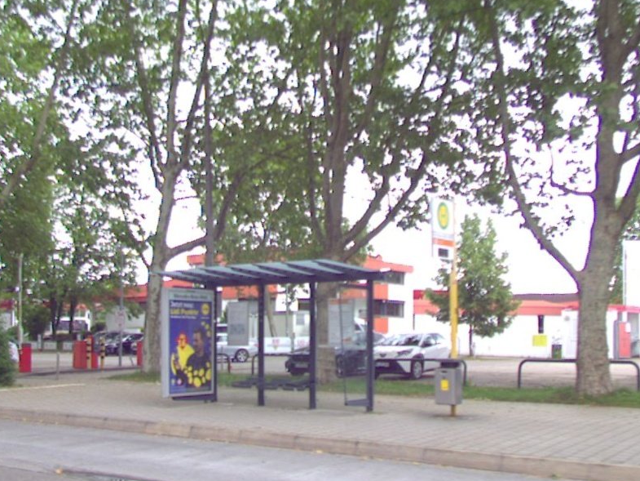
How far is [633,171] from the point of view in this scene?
19712mm

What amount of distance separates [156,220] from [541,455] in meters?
19.3

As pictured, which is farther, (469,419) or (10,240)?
(10,240)

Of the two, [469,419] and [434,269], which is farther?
[434,269]

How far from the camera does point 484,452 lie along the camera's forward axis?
9.72m

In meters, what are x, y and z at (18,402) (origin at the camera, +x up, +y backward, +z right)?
(-3.27, -16.40, -6.32)

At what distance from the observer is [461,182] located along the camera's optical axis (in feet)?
86.0

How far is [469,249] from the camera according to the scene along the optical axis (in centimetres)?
4220

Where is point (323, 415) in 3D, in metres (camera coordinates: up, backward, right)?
(-2.87, -13.59, 0.04)

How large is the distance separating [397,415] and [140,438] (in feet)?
13.9

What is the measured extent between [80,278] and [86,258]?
20.3ft

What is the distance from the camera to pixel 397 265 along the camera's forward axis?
229 feet

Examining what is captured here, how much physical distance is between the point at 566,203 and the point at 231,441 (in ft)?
40.4

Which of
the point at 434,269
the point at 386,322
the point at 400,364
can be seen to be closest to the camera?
the point at 400,364

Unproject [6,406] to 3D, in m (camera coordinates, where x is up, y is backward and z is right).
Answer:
(-3.16, -15.45, -6.21)

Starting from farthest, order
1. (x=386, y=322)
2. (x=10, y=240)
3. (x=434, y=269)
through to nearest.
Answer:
(x=386, y=322) > (x=434, y=269) > (x=10, y=240)

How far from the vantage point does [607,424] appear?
12091 mm

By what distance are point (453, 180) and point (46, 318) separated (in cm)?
4809

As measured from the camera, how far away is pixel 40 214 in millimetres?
35586

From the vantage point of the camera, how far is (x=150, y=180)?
30.3 metres

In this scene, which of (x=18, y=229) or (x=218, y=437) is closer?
(x=218, y=437)

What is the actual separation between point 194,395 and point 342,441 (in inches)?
208

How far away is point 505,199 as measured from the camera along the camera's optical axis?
21536 millimetres
